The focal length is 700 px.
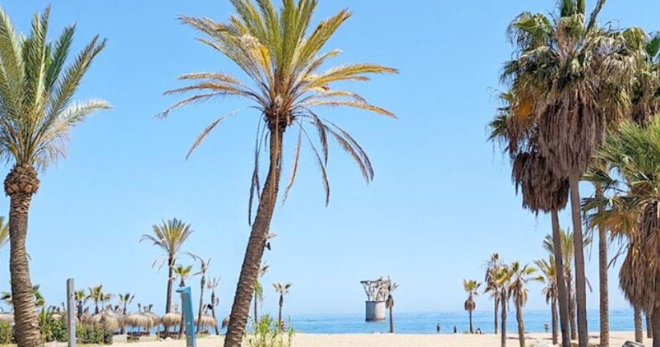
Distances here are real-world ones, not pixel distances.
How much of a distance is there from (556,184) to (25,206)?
1582 centimetres

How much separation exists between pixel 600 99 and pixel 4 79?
1550 cm

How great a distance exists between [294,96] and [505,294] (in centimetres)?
2704

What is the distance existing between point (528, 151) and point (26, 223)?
1554cm

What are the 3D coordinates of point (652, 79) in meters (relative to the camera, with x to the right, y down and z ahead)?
(10.17, -2.97, 21.92)

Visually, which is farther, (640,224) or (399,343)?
(399,343)

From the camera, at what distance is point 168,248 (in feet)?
155

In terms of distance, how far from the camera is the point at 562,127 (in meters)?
19.8

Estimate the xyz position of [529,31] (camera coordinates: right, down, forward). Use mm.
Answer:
(5931, -4210, 20629)

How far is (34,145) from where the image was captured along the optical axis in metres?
13.8

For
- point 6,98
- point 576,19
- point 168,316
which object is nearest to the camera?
point 6,98

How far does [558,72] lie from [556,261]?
6.21 metres

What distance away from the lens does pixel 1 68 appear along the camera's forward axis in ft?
44.7

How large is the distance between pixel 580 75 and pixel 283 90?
8930mm

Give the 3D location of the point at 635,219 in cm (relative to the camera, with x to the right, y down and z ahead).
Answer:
(797, 121, 1810)

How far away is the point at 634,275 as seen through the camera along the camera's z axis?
1792 centimetres

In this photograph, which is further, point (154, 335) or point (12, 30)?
point (154, 335)

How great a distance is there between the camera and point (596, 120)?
65.0 ft

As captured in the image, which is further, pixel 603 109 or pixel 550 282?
pixel 550 282

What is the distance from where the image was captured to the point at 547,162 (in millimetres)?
21120

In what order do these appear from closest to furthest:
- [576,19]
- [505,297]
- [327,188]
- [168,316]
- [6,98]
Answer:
[6,98], [327,188], [576,19], [505,297], [168,316]

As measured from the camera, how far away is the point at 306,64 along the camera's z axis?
1594 cm

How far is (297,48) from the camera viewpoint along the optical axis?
51.5 feet
